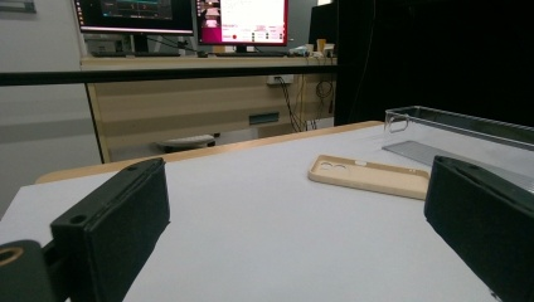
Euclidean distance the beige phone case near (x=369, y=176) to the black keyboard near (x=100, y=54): 151 cm
